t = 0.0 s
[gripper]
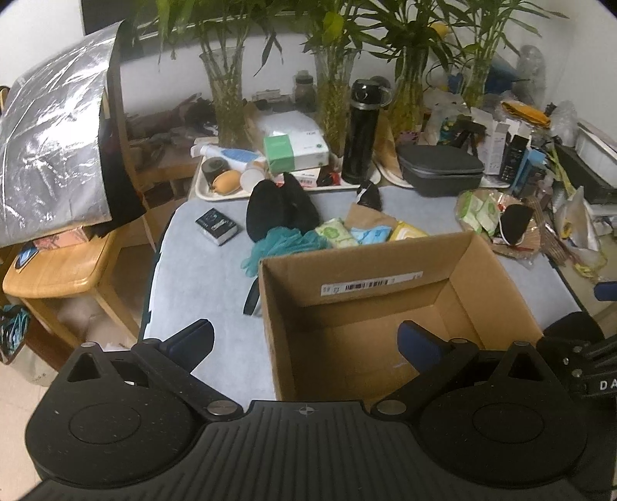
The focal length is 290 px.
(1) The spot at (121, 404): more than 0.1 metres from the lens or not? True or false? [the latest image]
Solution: false
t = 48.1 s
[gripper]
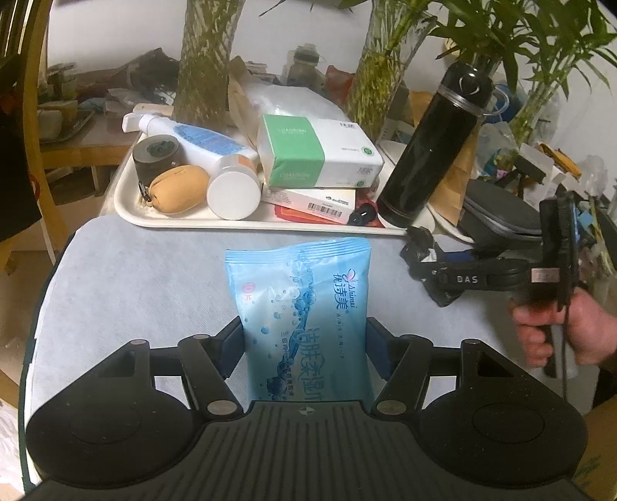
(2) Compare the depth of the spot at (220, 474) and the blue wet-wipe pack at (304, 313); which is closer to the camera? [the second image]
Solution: the spot at (220, 474)
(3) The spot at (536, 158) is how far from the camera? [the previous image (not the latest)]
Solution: 0.548 metres
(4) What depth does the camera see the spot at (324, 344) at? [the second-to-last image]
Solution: 0.387 metres
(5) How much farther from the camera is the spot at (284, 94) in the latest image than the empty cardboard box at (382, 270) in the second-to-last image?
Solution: 0.073 metres
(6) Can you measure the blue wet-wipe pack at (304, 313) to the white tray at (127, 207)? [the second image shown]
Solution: 0.240 metres
